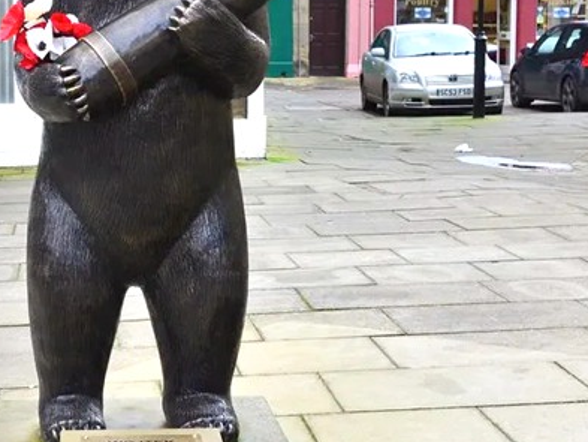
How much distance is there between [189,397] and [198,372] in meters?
0.08

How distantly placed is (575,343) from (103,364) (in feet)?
8.66

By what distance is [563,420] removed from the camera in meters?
4.29

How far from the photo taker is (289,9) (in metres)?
28.6

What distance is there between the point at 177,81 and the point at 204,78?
0.07 metres

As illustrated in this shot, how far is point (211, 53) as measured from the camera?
296 cm

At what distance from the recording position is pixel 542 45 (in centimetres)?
1938

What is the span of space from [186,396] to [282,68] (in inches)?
1034

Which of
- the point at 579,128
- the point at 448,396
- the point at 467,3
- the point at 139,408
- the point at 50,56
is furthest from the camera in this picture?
the point at 467,3

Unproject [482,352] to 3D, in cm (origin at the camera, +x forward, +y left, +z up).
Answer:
(512, -78, -55)

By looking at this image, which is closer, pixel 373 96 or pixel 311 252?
pixel 311 252

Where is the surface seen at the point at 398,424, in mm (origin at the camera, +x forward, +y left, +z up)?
(4229, -360, -705)

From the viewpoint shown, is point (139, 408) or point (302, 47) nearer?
point (139, 408)

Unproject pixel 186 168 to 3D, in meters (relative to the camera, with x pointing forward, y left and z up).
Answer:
(3.10, 0.28, 0.14)

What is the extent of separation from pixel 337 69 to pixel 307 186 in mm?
20195

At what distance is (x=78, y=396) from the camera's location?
3.24 metres

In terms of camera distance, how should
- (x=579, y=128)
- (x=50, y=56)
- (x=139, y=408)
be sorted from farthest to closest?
1. (x=579, y=128)
2. (x=139, y=408)
3. (x=50, y=56)

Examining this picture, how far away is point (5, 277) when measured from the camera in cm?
651

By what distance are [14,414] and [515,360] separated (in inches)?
90.4

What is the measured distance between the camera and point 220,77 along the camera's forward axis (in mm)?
3042

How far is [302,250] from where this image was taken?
23.9ft

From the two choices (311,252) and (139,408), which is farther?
(311,252)

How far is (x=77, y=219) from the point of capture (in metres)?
3.12
